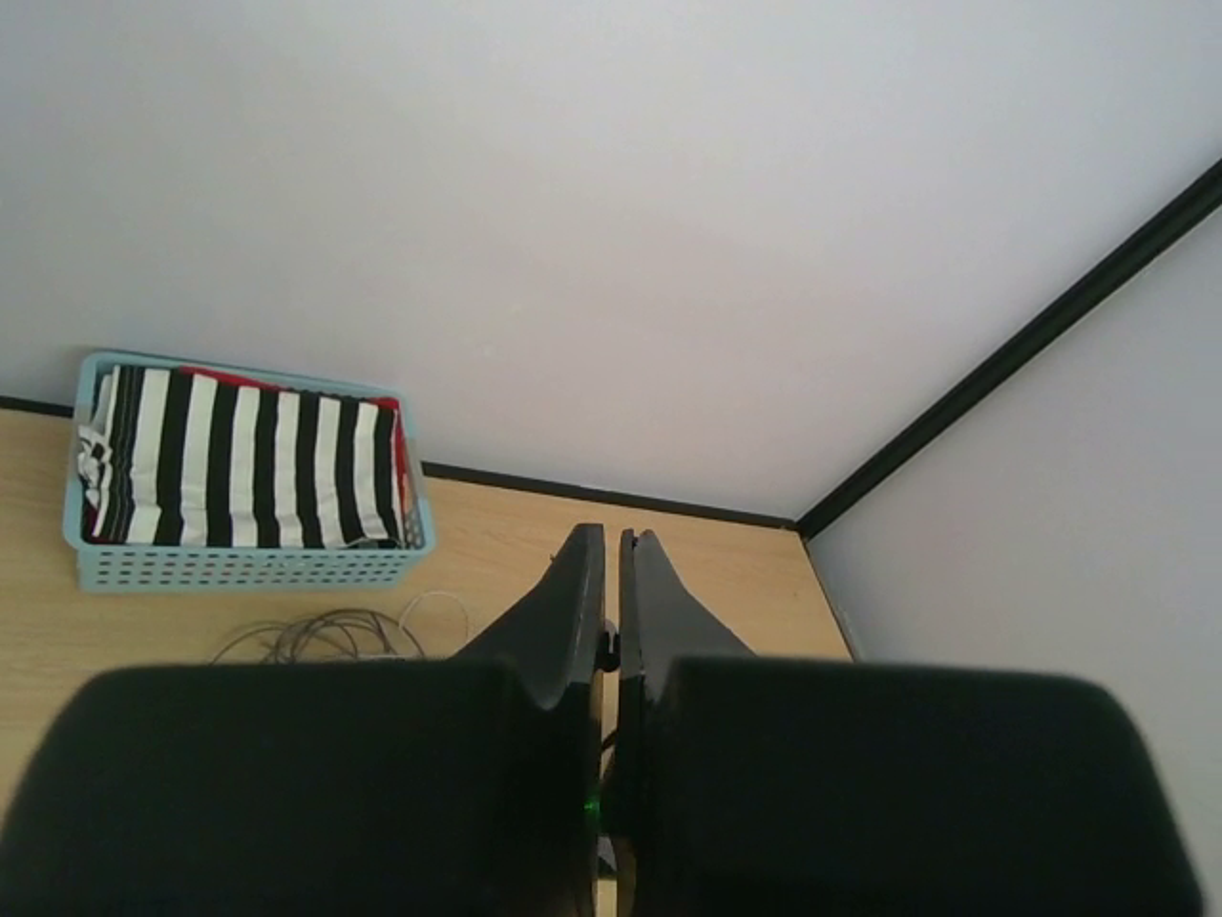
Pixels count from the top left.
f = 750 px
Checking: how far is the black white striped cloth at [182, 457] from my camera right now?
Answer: 26.1 inches
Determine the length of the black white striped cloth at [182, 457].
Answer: 10.7 inches
